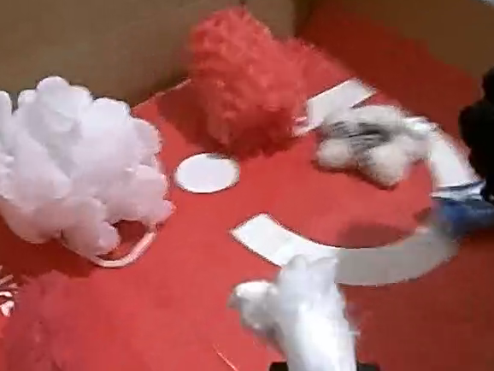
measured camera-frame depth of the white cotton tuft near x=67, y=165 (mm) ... 188
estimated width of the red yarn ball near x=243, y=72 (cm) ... 5.4
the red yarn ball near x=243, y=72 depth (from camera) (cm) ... 25.5
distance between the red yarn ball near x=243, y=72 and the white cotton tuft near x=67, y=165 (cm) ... 10.6
